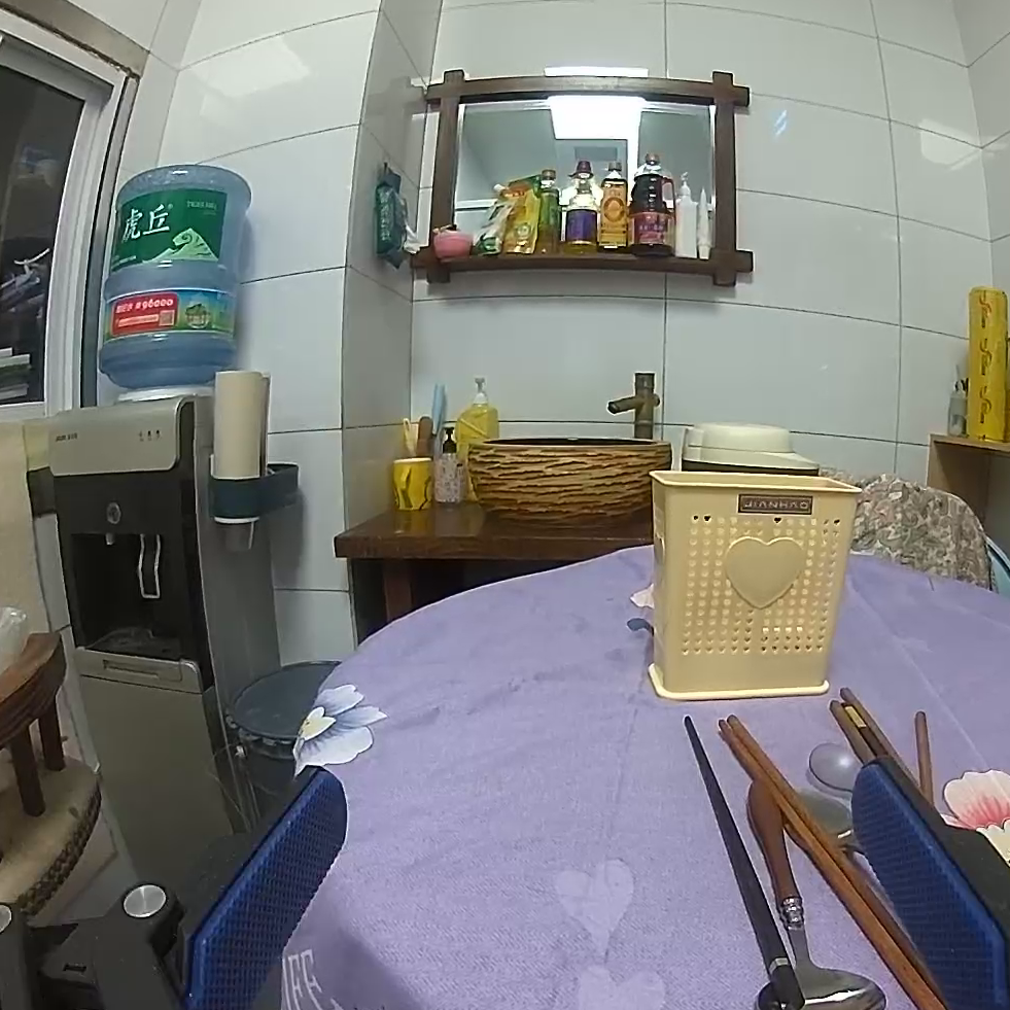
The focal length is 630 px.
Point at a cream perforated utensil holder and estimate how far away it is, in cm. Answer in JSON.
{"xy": [749, 549], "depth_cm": 41.6}
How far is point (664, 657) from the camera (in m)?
0.45
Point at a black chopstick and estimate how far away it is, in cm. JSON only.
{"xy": [777, 962], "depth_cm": 20.7}
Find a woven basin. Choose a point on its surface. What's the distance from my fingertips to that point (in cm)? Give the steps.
Where the fingertips would meet: at (597, 751), depth: about 13.1 cm
Woven basin: at (525, 479), depth: about 104.7 cm
Forward = object depth - fingertip depth = 104.7 - 13.1 = 91.6 cm
Right of the fingertips: about -12.2 cm
Down from the fingertips: about -21.4 cm
Total distance = sqrt(forward^2 + right^2 + down^2) = sqrt(91.6^2 + (-12.2)^2 + (-21.4)^2) = 94.9 cm
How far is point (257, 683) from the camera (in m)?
1.01
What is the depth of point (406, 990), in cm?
19.6
